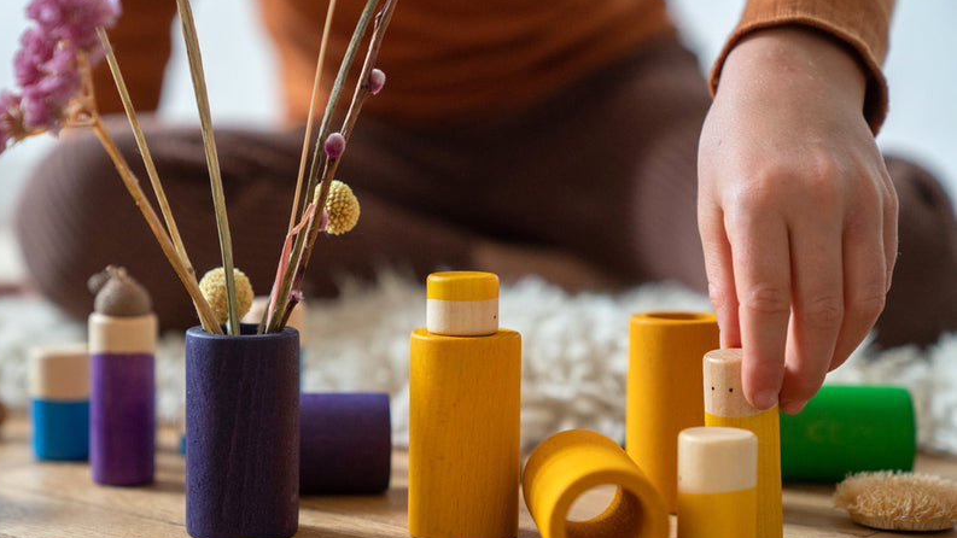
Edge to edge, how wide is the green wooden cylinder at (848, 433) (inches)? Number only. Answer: 1.4
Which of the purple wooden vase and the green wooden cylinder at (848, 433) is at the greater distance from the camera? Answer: green wooden cylinder
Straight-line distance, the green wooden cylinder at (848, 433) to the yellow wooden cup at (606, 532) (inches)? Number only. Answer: 6.2
